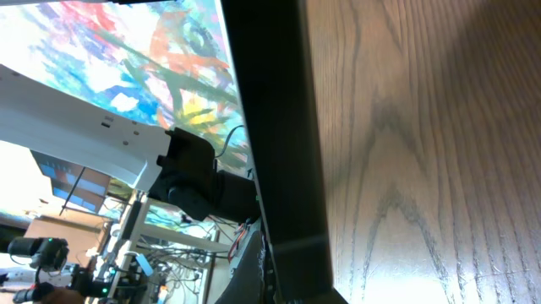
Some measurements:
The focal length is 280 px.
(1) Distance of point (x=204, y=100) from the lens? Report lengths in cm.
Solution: 113.5
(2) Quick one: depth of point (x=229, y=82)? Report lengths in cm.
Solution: 101.9
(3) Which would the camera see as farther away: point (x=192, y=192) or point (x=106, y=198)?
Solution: point (x=106, y=198)
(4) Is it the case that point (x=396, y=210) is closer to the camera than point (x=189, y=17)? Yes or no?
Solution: Yes
